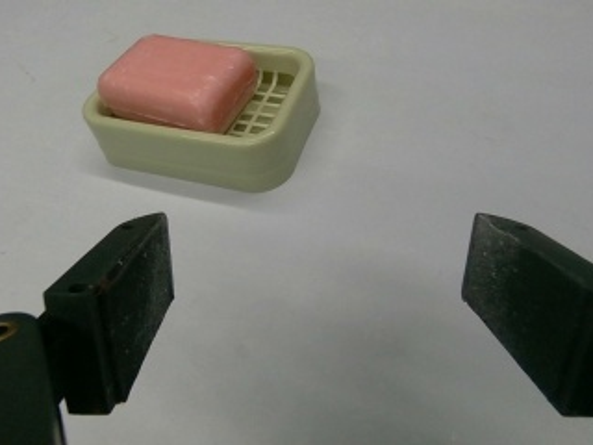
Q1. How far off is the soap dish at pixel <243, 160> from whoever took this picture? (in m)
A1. 0.199

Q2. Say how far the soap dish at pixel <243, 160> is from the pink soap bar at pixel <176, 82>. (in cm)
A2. 5.5

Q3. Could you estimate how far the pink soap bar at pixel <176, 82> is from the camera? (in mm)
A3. 206

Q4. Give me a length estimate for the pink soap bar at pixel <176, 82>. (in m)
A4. 0.082

